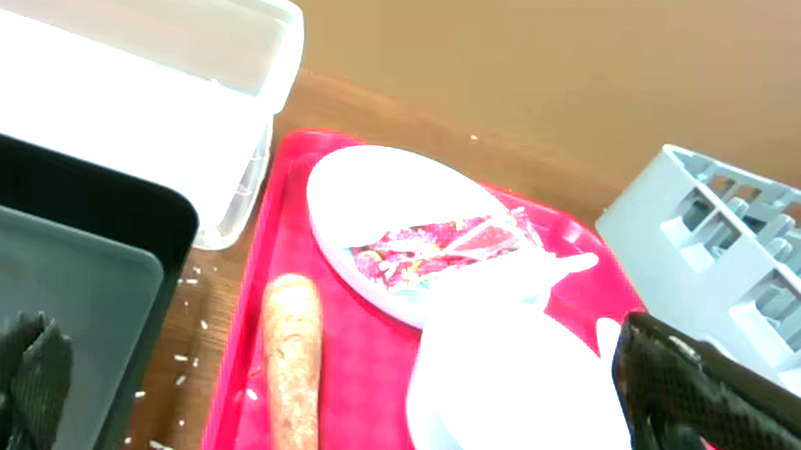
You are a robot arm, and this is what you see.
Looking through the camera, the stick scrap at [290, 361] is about 0.264 metres away.
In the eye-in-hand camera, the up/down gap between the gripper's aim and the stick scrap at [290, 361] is 0.136 metres down.
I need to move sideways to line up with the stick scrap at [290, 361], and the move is 0.023 metres left.
